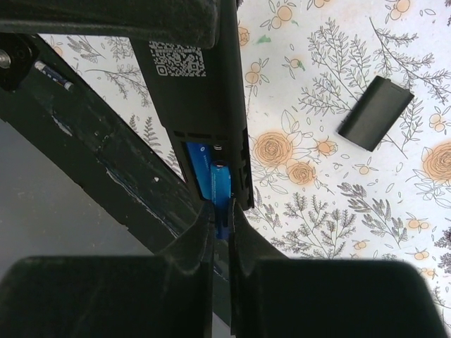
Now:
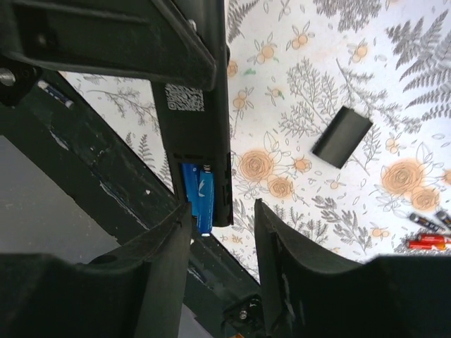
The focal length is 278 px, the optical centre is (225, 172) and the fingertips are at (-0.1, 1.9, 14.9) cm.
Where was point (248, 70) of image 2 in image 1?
[262, 38]
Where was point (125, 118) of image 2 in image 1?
[127, 99]
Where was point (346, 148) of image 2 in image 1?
[379, 126]
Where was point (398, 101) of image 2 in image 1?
[448, 66]
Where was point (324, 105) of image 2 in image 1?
[353, 75]
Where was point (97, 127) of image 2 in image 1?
[99, 110]
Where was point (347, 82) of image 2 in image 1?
[382, 45]
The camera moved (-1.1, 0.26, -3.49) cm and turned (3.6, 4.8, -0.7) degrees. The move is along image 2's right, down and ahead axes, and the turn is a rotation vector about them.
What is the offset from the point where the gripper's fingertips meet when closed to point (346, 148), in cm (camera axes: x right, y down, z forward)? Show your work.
Match in image 1: (379, 126)
Lens distortion: small
Corrected for the turn = (379, 126) rotated by (-3.6, -4.8, 0.7) degrees = (349, 147)
Parallax in x = 349 − 346 = 3 px, too small to triangulate
Depth by eye ≈ 30.8 cm
Right of the camera = (x − centre x) × depth / focal length = (346 − 225) × 30.8 / 278 = 13.4 cm
Down from the camera = (y − centre y) × depth / focal length = (148 − 172) × 30.8 / 278 = -2.7 cm
From the fingertips = (right, down, depth) − fingertips = (13.4, -2.7, 30.8) − (-0.1, 1.9, 14.9) = (13.5, -4.6, 15.9) cm
Would the fingertips close on that exact spot? no
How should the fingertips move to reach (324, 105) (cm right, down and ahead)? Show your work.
Match in image 1: (353, 75)
Lens distortion: small
Corrected for the turn = (353, 75) rotated by (-3.6, -4.8, 0.7) degrees = (325, 98)
Parallax in y = 98 − 105 = -7 px, too small to triangulate
Depth by eye ≈ 30.1 cm
Right of the camera = (x − centre x) × depth / focal length = (324 − 225) × 30.1 / 278 = 10.7 cm
Down from the camera = (y − centre y) × depth / focal length = (105 − 172) × 30.1 / 278 = -7.3 cm
From the fingertips = (right, down, depth) − fingertips = (10.7, -7.3, 30.1) − (-0.1, 1.9, 14.9) = (10.8, -9.2, 15.2) cm
Would the fingertips close on that exact spot? no
